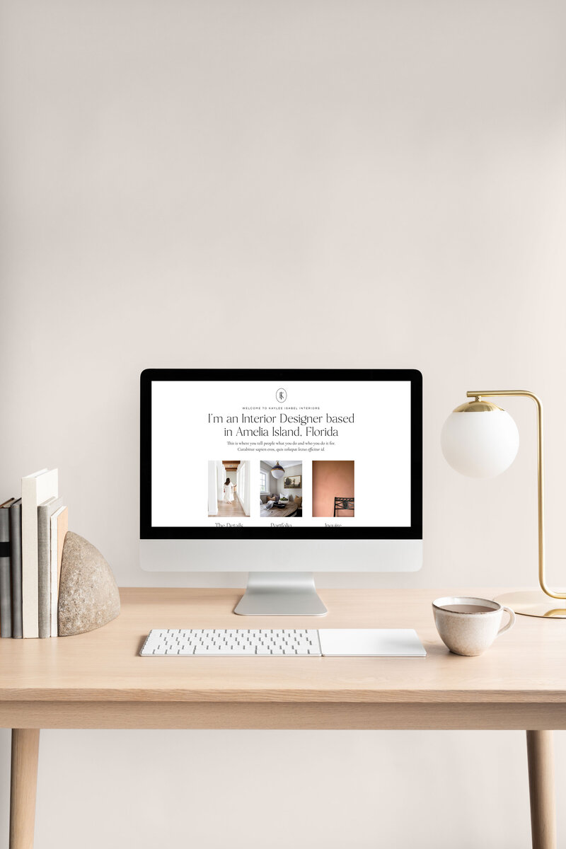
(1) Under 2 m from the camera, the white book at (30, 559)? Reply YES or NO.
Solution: YES.
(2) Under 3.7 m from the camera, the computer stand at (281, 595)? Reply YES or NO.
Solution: YES.
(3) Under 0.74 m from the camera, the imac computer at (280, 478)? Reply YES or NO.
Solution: NO.
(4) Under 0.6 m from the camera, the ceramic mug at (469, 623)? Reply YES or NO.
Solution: NO.
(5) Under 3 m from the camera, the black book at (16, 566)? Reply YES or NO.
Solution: YES.
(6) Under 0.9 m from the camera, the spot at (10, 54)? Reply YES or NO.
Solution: NO.
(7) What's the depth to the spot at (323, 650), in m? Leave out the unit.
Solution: 1.47
